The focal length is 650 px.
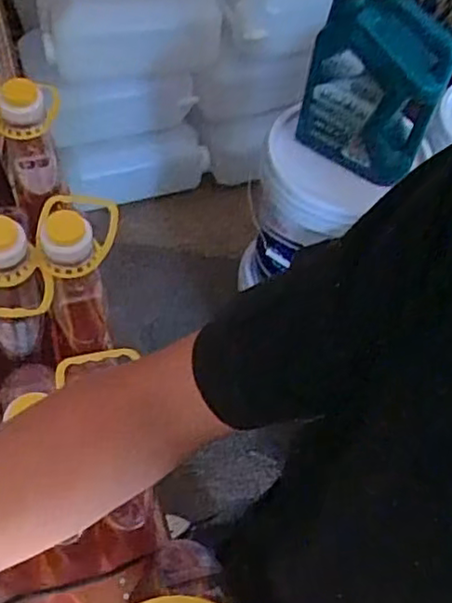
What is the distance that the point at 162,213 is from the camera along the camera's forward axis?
222.3 cm

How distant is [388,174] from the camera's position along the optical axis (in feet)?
4.024

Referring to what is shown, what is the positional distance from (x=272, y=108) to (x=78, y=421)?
6.601 ft

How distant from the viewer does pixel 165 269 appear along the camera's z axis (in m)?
2.106

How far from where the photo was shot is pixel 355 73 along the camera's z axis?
44.98 inches

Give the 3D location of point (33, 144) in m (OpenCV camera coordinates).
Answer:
(-0.214, -0.174, 0.731)

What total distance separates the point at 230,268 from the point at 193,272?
0.118 meters

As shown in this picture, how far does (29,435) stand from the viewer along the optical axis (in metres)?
0.330

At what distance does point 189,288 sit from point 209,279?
80mm

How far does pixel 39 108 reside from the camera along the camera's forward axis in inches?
28.62

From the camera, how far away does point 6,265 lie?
60.0 centimetres

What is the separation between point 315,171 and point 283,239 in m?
0.151

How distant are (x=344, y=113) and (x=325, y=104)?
3.8cm

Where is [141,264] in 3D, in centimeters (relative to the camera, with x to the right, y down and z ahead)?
(-26.9, -11.7, 208.4)

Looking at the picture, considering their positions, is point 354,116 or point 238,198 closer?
point 354,116

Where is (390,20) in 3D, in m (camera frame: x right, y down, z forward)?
(0.265, -0.454, 1.102)

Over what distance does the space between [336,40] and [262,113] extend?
3.656ft

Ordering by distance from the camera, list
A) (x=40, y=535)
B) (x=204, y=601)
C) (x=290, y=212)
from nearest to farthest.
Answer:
(x=40, y=535) → (x=204, y=601) → (x=290, y=212)

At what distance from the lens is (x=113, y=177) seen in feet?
7.111

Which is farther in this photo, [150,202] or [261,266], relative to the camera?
[150,202]

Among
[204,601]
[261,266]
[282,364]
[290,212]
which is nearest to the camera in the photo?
[282,364]

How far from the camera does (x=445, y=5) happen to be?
2.275 m

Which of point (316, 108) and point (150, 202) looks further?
point (150, 202)
